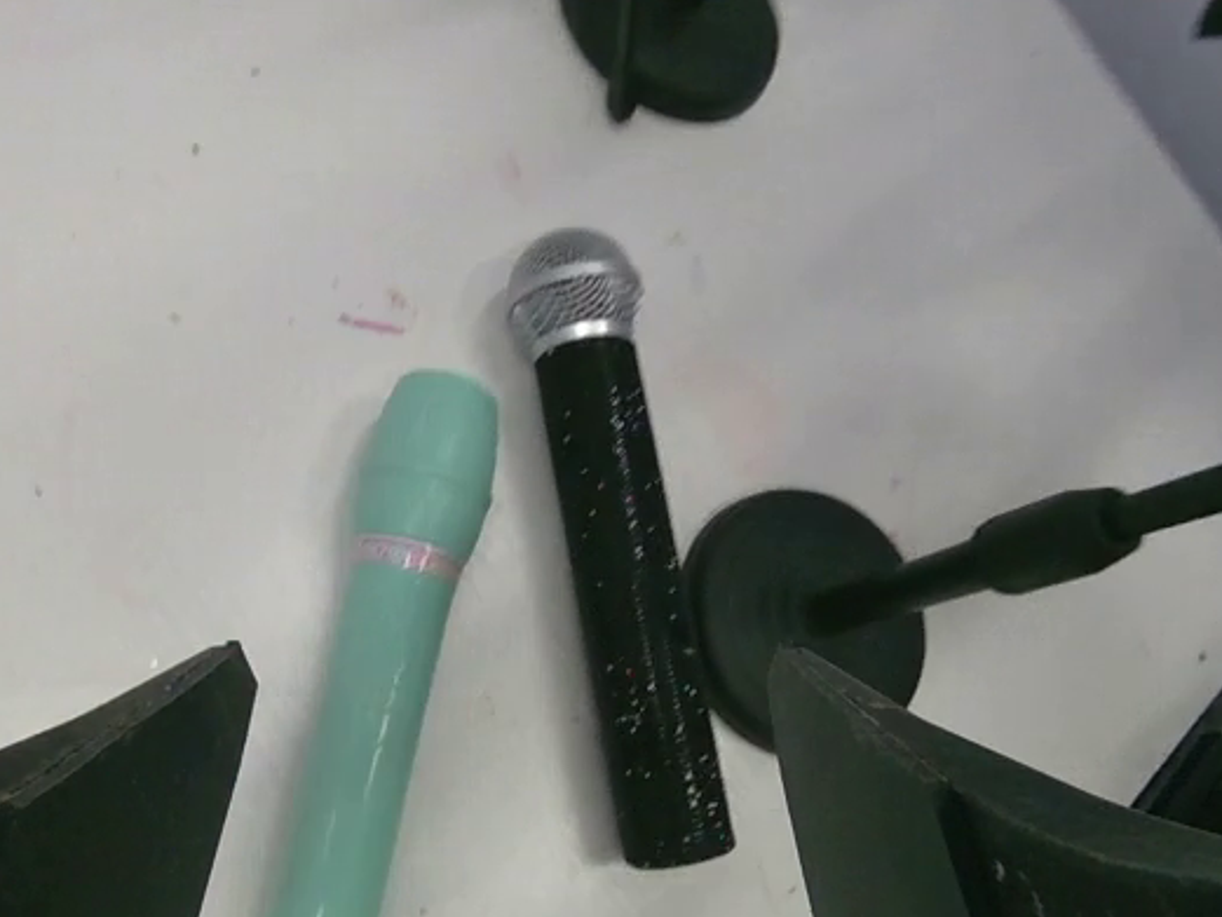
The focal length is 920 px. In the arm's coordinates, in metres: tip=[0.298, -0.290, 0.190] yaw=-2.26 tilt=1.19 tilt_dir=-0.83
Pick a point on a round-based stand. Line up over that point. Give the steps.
Round-based stand: pixel (700, 43)
Spot straight below the gripper: (372, 749)
Gap right in the picture ≈ 0.132 m
Gap up in the picture ≈ 0.319 m
Picture right, in the arm's axes = (cos(yaw), sin(yaw)) = (cos(-2.26), sin(-2.26)) = (-0.636, -0.772)
Picture up, in the arm's axes = (-sin(yaw), cos(yaw)) = (0.772, -0.636)
Move = gap right · picture right + gap up · picture up = 0.132 · (-0.636, -0.772) + 0.319 · (0.772, -0.636) = (0.162, -0.305) m
Target = tip + move = (0.298, -0.290) + (0.162, -0.305) = (0.460, -0.595) m
Length of the move = √(0.162² + (-0.305)²) = 0.345 m
Lined up to begin with (within 0.02 m)? 0.345 ≥ 0.02, so no
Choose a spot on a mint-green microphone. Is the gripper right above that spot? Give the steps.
Mint-green microphone: pixel (430, 463)
Spot straight below the gripper: (372, 749)
Gap right in the picture ≈ 0.012 m
Gap up in the picture ≈ 0.089 m
Picture right, in the arm's axes = (cos(yaw), sin(yaw)) = (cos(-2.26), sin(-2.26)) = (-0.636, -0.772)
Picture up, in the arm's axes = (-sin(yaw), cos(yaw)) = (0.772, -0.636)
Move = gap right · picture right + gap up · picture up = 0.012 · (-0.636, -0.772) + 0.089 · (0.772, -0.636) = (0.061, -0.066) m
Target = tip + move = (0.298, -0.290) + (0.061, -0.066) = (0.359, -0.356) m
Length of the move = √(0.061² + (-0.066)²) = 0.090 m
Lined up (within 0.02 m)? 0.090 ≥ 0.02, so no
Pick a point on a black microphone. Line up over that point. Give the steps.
Black microphone: pixel (575, 287)
Spot straight below the gripper: (372, 749)
Gap right in the picture ≈ 0.060 m
Gap up in the picture ≈ 0.160 m
Picture right, in the arm's axes = (cos(yaw), sin(yaw)) = (cos(-2.26), sin(-2.26)) = (-0.636, -0.772)
Picture up, in the arm's axes = (-sin(yaw), cos(yaw)) = (0.772, -0.636)
Move = gap right · picture right + gap up · picture up = 0.060 · (-0.636, -0.772) + 0.160 · (0.772, -0.636) = (0.085, -0.148) m
Target = tip + move = (0.298, -0.290) + (0.085, -0.148) = (0.383, -0.438) m
Length of the move = √(0.085² + (-0.148)²) = 0.171 m
Lined up to begin with (within 0.02 m)? 0.171 ≥ 0.02, so no
